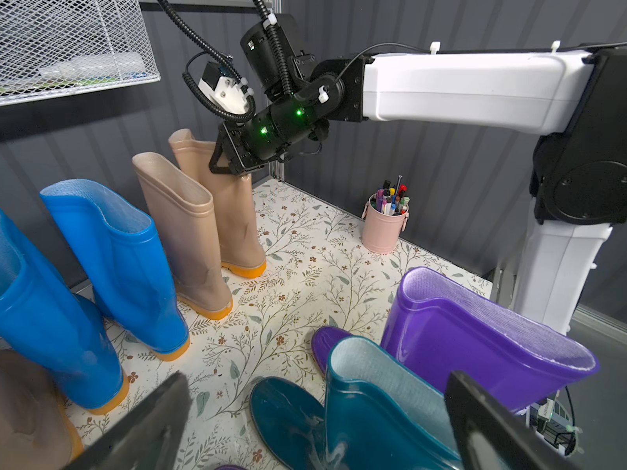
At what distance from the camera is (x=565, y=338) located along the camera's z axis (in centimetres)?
22.7

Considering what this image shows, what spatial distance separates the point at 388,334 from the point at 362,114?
0.233 meters

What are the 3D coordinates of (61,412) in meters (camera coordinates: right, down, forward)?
(-0.348, 0.229, 0.366)

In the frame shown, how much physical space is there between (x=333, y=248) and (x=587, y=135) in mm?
511

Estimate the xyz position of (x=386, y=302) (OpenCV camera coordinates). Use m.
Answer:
(0.158, 0.137, 0.572)

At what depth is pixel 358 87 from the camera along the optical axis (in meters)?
0.278

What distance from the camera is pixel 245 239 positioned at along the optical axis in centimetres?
50.4

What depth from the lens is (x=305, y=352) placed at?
0.480m

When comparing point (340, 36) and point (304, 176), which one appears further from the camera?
point (304, 176)

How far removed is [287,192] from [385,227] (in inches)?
14.03

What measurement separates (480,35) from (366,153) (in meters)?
0.323

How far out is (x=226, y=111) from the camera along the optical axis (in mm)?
361

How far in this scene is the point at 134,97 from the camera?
52.2 centimetres

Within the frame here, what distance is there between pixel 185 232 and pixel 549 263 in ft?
1.459

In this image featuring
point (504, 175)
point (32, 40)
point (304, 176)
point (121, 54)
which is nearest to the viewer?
point (32, 40)

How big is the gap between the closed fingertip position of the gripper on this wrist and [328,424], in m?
0.159

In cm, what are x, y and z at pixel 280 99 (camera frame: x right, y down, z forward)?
(-4.1, -15.9, 32.9)

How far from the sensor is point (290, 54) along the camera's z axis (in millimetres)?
302

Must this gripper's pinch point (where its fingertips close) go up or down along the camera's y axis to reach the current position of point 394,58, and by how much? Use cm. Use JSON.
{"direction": "up", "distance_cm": 21.3}

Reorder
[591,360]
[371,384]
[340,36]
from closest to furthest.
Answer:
[371,384]
[591,360]
[340,36]

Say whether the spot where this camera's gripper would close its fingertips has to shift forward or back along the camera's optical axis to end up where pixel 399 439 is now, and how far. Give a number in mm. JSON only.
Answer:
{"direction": "forward", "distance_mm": 85}

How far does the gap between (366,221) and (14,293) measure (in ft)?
1.928

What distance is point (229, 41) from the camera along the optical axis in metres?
0.629

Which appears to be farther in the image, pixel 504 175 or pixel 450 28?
pixel 504 175

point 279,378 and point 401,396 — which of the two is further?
point 279,378

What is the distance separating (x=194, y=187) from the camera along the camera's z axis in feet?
1.171

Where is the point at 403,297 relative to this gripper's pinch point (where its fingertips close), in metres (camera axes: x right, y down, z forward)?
(0.085, 0.006, 0.156)
